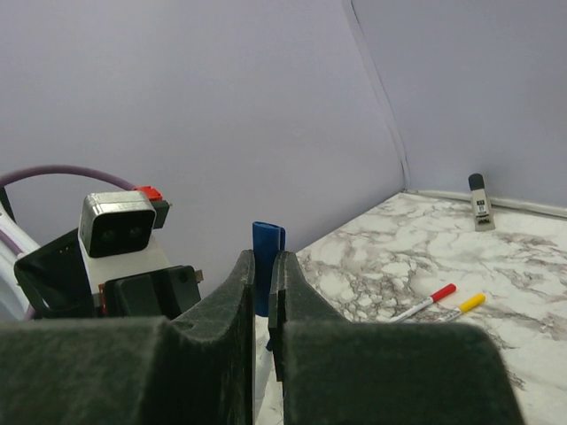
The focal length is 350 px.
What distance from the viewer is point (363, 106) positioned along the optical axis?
88.1 cm

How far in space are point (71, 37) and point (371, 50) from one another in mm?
649

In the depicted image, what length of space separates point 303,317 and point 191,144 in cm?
71.0

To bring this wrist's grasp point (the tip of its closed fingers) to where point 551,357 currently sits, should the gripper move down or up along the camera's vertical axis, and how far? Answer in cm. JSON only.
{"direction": "down", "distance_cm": 13.9}

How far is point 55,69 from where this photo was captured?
0.620 m

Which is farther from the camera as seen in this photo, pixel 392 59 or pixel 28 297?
pixel 392 59

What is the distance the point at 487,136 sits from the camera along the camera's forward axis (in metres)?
0.683

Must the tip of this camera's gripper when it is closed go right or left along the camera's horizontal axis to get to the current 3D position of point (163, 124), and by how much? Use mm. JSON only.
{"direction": "left", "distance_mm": 241}

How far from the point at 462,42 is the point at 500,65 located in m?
0.085

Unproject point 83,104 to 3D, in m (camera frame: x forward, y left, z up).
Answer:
(0.646, 0.377, 0.204)

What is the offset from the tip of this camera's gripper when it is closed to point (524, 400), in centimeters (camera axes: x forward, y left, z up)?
(20.0, -25.0, -17.1)

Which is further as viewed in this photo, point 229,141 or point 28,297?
point 229,141

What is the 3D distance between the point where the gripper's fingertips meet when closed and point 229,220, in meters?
0.663

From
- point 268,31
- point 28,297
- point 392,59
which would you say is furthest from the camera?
point 392,59

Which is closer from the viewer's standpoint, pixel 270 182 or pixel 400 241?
pixel 400 241

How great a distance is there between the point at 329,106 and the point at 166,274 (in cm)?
69.9

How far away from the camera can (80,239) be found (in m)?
0.239

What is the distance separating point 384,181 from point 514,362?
2.022 feet

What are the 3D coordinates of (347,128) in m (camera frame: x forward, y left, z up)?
(0.875, -0.157, 0.214)

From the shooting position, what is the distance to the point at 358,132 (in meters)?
0.889

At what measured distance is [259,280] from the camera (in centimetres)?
12.8

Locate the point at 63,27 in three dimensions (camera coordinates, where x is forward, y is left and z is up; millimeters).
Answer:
(614, 395, 332)

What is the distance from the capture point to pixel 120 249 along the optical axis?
24.3 centimetres

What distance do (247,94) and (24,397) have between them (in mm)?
786

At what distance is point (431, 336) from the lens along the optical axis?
3.4 centimetres

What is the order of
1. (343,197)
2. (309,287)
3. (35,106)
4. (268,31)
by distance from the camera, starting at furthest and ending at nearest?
(343,197) → (268,31) → (35,106) → (309,287)

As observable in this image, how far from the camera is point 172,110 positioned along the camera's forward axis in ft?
2.327
